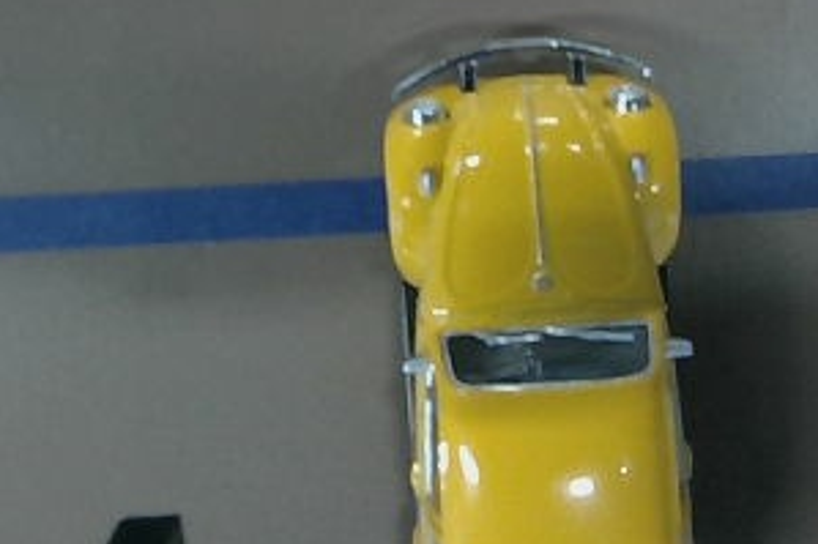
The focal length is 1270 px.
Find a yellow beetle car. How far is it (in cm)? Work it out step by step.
Position in the image: (545, 452)
Endpoints: (410, 403), (677, 389)
Size in the image = √((677 − 410)² + (403 − 389)²) = 267 px
True size ≈ 4.2 cm
Distance from the camera = focal length × true size / size in the image = 1270 × 4.2 / 267 = 20.0 cm
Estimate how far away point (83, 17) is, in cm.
22.0
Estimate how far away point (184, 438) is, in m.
0.23
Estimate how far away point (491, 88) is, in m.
0.21
